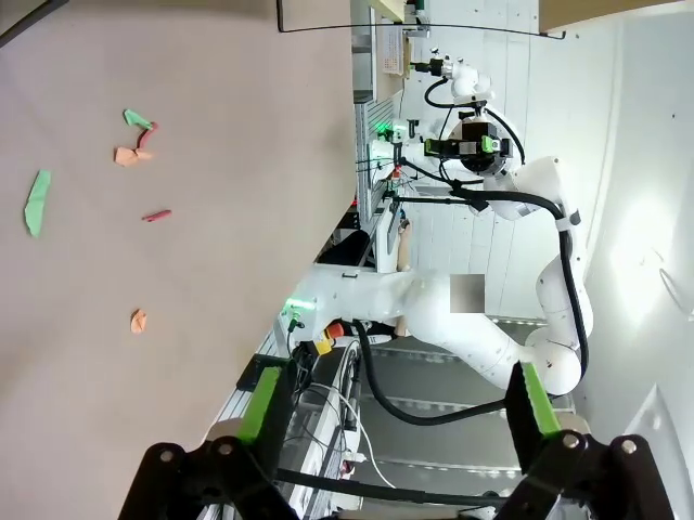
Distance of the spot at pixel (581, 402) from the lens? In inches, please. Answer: Approximately 133.1 inches.
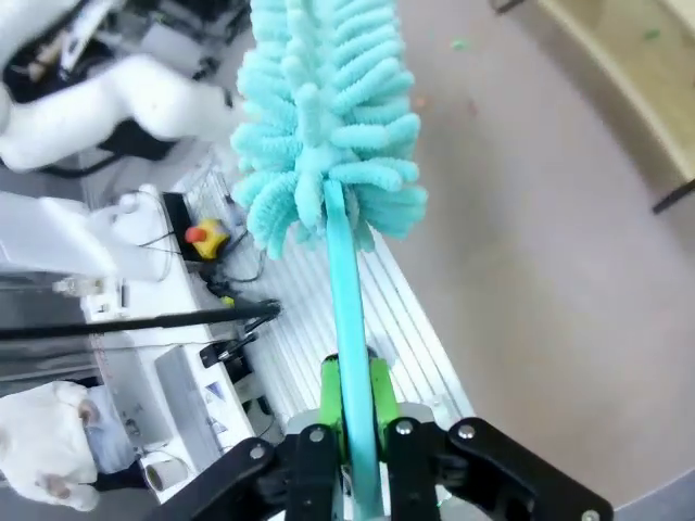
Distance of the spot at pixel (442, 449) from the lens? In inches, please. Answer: Approximately 4.0 inches.
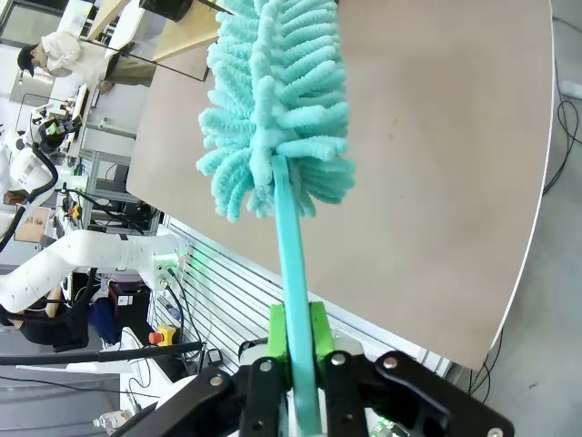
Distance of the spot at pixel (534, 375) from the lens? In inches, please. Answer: Approximately 34.1 inches.
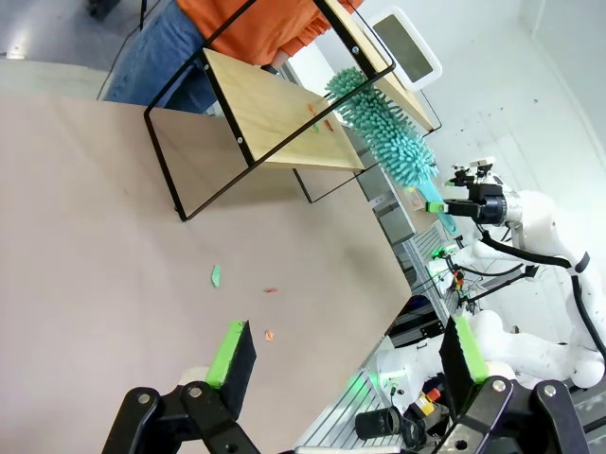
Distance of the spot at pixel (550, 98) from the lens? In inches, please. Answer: Approximately 113.5 inches.
